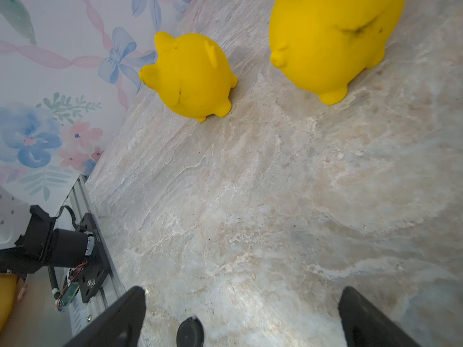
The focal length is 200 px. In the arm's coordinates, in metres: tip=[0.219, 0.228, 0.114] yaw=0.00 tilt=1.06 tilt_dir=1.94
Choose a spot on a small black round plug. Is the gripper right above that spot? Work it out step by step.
Small black round plug: at (190, 337)
Where the gripper would land: (311, 298)
Gap right in the picture ≈ -0.130 m
Gap up in the picture ≈ -0.035 m
Picture right, in the arm's axes = (cos(yaw), sin(yaw)) = (cos(0.00), sin(0.00)) = (1.000, 0.000)
Picture up, in the arm's axes = (-sin(yaw), cos(yaw)) = (0.000, 1.000)
Move = gap right × picture right + gap up × picture up = -0.130 × (1.000, 0.000) + (-0.035) × (0.000, 1.000) = (-0.130, -0.035) m
New position = tip + move = (0.219, 0.228) + (-0.130, -0.035) = (0.089, 0.193) m
Length of the move = √((-0.130)² + (-0.035)²) = 0.135 m
Lined up (within 0.02 m)? 0.135 ≥ 0.02, so no
